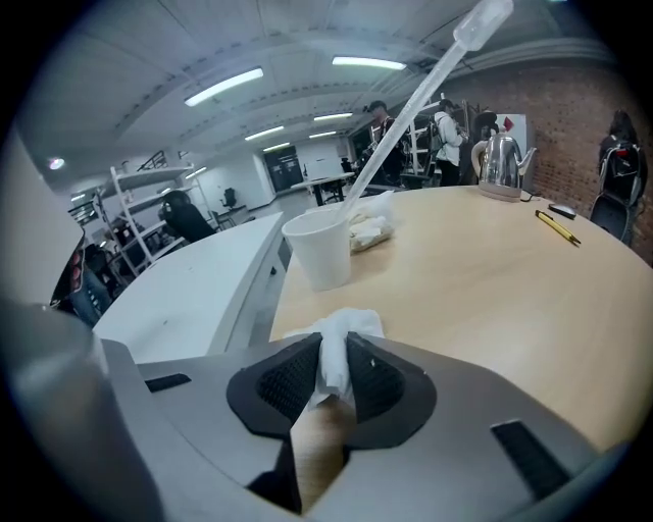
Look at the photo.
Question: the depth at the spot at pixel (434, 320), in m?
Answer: That's 0.113 meters.

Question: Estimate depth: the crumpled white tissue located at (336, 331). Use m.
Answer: 0.108 meters.

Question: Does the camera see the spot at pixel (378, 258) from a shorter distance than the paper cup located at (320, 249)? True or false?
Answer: False.

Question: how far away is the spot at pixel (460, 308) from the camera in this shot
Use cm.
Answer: I'd estimate 11.4 centimeters.

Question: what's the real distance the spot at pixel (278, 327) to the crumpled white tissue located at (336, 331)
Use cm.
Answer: Best guess: 6.6 centimeters.

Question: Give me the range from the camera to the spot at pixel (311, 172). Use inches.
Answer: I'd estimate 81.7 inches.

